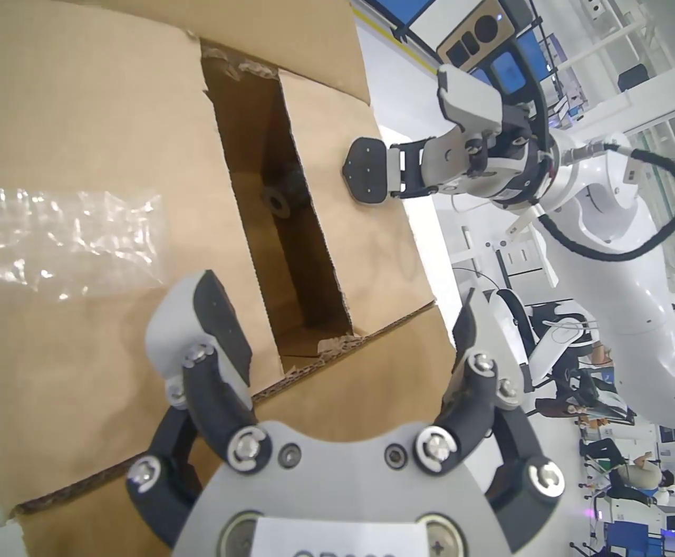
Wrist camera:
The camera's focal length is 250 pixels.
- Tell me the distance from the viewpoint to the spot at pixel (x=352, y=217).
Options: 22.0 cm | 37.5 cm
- 22.0 cm
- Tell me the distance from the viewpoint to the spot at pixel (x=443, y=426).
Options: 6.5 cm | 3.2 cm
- 6.5 cm
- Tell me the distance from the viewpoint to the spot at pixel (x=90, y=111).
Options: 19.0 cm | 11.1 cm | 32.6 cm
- 11.1 cm
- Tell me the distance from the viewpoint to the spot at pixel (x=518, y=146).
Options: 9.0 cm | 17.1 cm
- 17.1 cm
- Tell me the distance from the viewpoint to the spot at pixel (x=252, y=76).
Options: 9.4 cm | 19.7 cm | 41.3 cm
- 19.7 cm
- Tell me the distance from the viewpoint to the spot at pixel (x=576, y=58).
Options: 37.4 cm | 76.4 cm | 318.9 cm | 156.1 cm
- 318.9 cm
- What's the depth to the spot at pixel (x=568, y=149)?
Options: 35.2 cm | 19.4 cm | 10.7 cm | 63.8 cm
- 19.4 cm
